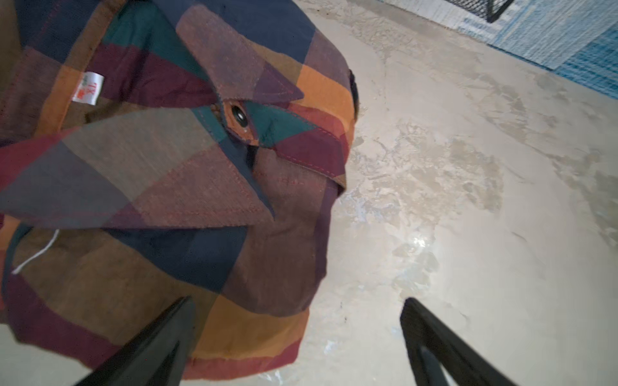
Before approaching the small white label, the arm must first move 135 millimetres to the left and 81 millimetres up.
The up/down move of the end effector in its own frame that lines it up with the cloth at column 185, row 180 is 42 millimetres up.
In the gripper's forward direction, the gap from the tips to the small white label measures 99 millimetres.
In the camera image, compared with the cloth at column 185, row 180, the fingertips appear lower.
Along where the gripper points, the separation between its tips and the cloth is 38 millimetres.
